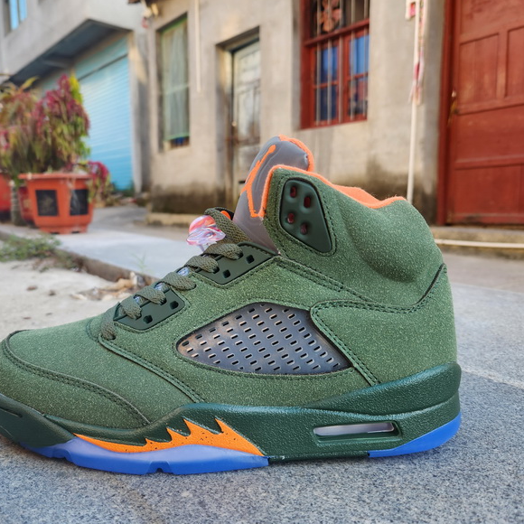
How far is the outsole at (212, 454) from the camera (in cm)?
31.6
